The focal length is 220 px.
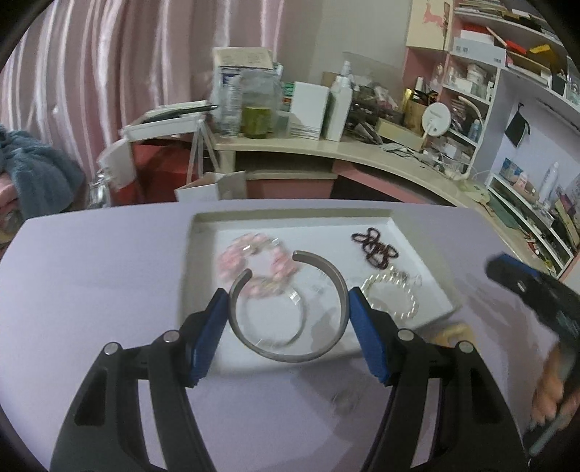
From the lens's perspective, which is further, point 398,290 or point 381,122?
point 381,122

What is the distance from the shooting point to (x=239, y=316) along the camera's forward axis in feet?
0.65

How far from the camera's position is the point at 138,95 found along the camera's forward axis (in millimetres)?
610

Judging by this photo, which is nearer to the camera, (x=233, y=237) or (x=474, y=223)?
(x=233, y=237)

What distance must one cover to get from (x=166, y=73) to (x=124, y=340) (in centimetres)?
89.4

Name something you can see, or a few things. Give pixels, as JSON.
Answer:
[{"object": "open grey cuff bangle", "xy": [290, 312]}]

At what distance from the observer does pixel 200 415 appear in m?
0.12

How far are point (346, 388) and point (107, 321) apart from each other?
0.788ft

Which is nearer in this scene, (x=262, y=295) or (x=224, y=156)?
(x=262, y=295)

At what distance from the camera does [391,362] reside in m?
0.07

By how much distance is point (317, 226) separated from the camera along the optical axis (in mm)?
312

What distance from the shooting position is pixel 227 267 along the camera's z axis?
22.9cm

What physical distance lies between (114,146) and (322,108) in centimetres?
62.1

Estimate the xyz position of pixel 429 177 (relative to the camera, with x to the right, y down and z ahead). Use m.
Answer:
(0.490, -0.209, 0.647)

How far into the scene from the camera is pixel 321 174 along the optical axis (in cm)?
71.5

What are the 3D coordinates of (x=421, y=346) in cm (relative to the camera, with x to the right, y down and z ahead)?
(4.9, 4.1, 6.5)

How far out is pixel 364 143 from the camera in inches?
30.92

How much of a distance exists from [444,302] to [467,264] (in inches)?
5.78
